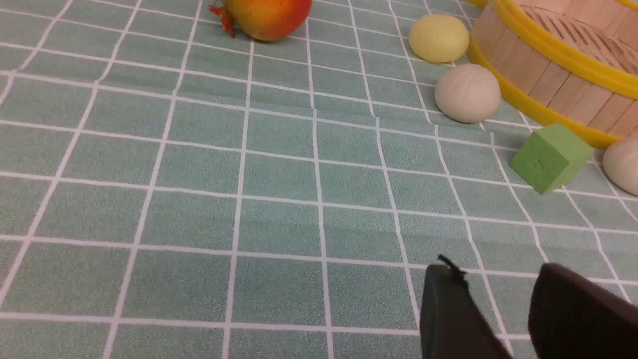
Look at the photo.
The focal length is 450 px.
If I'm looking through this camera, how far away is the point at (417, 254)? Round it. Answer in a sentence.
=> That's 26 centimeters.
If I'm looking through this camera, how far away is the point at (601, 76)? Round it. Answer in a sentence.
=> That's 35 centimeters.
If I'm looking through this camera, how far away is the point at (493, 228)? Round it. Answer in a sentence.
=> That's 29 centimeters.
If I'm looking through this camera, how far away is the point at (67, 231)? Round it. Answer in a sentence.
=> That's 21 centimeters.
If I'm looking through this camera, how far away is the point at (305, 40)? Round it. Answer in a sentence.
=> That's 39 centimeters.
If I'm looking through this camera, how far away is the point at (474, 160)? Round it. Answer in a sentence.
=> That's 33 centimeters.
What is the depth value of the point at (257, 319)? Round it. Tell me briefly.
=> Looks like 20 centimeters.
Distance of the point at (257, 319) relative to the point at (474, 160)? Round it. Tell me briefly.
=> Somewhere around 21 centimeters.
